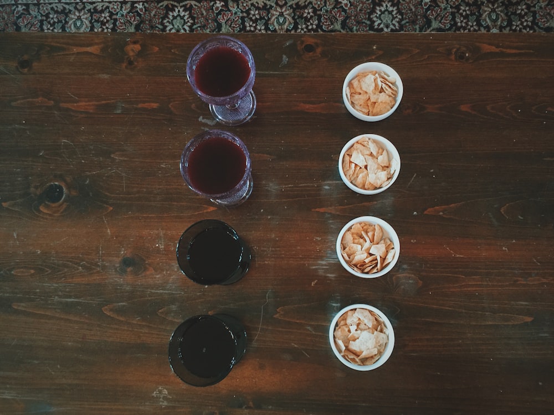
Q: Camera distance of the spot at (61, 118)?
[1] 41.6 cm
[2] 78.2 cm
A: [2]
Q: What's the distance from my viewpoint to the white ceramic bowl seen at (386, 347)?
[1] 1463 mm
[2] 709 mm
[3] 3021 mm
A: [2]
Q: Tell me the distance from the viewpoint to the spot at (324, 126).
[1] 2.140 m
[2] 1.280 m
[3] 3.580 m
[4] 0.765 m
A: [4]
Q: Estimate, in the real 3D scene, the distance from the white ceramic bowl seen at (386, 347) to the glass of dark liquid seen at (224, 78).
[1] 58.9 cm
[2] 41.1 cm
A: [2]
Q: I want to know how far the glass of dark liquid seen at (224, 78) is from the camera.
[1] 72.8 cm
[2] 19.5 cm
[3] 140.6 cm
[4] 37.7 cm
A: [1]
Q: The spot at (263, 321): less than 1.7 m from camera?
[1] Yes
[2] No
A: [1]
